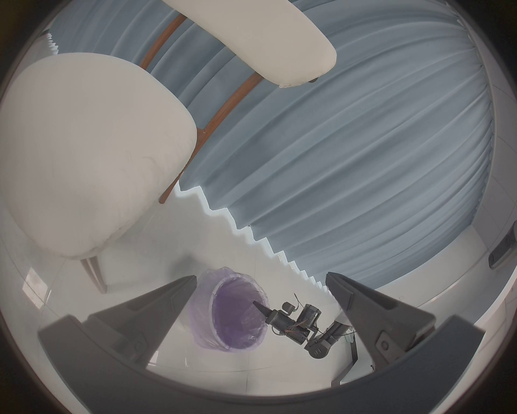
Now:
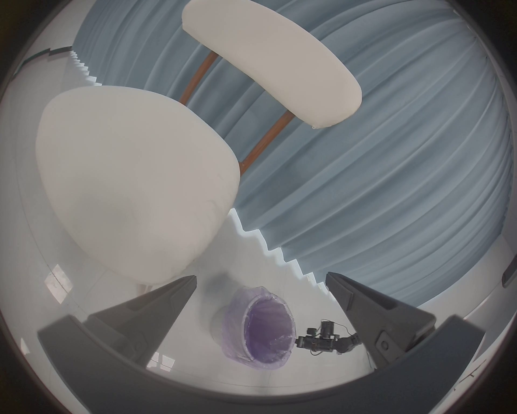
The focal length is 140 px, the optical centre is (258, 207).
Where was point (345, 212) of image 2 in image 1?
[315, 189]
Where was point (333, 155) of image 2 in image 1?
[304, 129]
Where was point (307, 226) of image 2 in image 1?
[276, 203]
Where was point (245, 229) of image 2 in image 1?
[212, 208]
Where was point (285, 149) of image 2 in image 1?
[252, 119]
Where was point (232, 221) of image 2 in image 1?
[198, 200]
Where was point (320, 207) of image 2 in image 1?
[289, 184]
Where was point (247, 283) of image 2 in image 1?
[215, 264]
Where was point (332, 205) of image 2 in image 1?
[301, 181]
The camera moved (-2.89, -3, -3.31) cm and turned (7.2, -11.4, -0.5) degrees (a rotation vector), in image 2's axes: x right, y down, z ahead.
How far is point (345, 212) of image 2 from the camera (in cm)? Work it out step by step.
In image 1: (315, 189)
Lens distortion: too large to triangulate
Estimated depth ≈ 67.4 cm
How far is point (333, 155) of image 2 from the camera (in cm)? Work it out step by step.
In image 1: (304, 129)
Lens distortion: too large to triangulate
Estimated depth ≈ 50.1 cm
